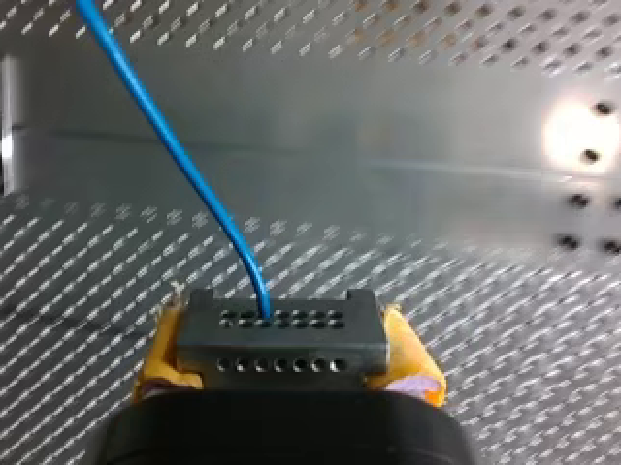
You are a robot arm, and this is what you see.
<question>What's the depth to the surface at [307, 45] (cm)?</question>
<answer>40.2 centimeters</answer>
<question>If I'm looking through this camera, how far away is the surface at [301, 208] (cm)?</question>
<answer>43.0 centimeters</answer>
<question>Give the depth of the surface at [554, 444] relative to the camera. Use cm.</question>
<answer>46.6 centimeters</answer>
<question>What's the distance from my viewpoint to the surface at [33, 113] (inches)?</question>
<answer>16.7 inches</answer>
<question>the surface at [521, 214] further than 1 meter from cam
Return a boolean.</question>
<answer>False</answer>
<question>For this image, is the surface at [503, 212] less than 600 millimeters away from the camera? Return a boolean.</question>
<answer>True</answer>
